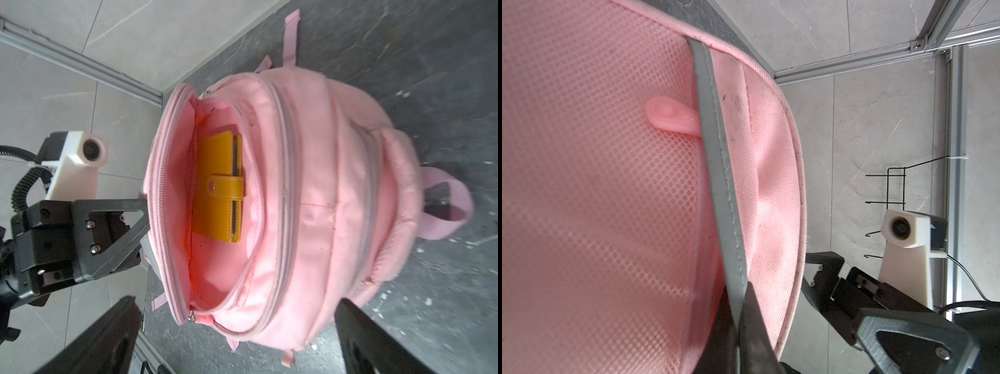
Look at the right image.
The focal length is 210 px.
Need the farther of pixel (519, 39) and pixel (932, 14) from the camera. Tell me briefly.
That would be pixel (932, 14).
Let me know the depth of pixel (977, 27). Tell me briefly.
Close to 52.0 cm.
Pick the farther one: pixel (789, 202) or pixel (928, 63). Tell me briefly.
That would be pixel (928, 63).
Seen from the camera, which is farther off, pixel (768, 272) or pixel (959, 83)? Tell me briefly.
Pixel (959, 83) is deeper.
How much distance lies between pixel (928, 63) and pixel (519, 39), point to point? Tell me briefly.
I'd say 82.0 cm.
